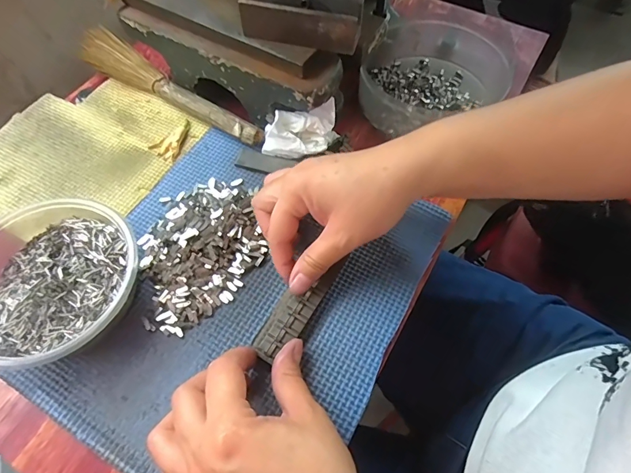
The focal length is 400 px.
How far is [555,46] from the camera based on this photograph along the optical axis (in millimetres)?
1369

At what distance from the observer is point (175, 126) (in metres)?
0.38

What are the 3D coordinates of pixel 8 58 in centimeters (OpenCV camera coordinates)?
(-37.2, -21.5, 48.5)

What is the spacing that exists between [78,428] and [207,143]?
244 mm

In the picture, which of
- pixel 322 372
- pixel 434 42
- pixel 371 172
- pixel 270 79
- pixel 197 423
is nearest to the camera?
pixel 197 423

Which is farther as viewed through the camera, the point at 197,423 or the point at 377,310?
the point at 377,310

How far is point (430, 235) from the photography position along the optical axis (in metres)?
0.32

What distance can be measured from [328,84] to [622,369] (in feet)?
0.98

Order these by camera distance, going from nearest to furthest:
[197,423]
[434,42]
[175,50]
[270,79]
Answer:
[197,423] → [270,79] → [175,50] → [434,42]

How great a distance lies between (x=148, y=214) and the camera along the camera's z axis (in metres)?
0.33

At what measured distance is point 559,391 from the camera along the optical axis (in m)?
0.29

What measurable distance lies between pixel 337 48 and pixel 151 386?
279mm

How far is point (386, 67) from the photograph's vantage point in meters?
0.43

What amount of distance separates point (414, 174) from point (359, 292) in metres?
0.10

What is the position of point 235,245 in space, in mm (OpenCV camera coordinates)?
(-61, 7, 307)

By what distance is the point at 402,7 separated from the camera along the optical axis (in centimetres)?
49.9

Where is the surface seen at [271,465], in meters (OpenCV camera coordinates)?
(-0.021, 0.107, 0.188)

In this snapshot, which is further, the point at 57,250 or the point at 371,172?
the point at 57,250

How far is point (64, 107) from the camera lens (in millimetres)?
395

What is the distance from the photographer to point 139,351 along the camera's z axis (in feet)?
0.90

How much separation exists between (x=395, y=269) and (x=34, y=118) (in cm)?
37.1

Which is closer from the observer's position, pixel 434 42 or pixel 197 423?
pixel 197 423

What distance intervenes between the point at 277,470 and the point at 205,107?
304 mm
